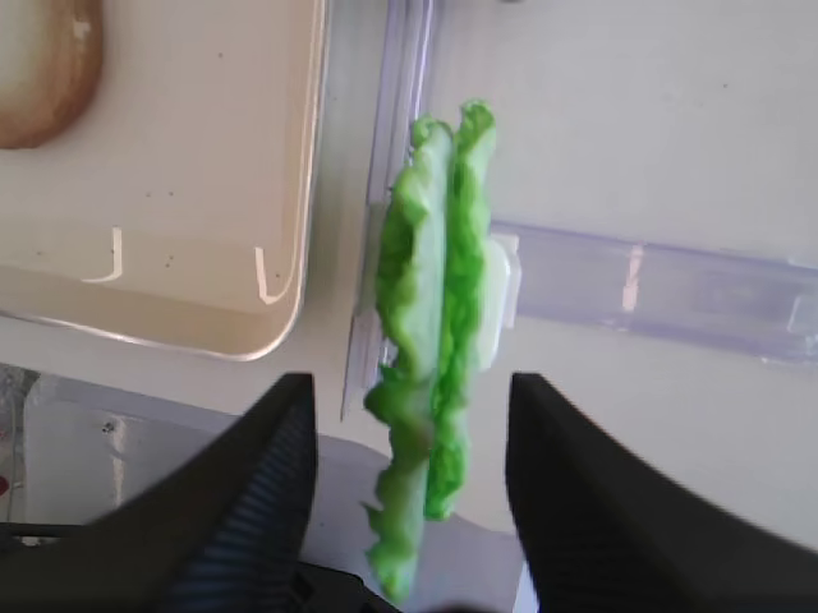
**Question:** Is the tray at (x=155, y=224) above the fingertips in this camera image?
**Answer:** Yes

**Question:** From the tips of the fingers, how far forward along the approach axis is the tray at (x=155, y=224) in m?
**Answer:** 0.140 metres

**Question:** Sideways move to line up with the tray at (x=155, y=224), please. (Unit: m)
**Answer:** Left by 0.102 metres

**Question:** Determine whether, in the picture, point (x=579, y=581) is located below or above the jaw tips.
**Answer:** Below

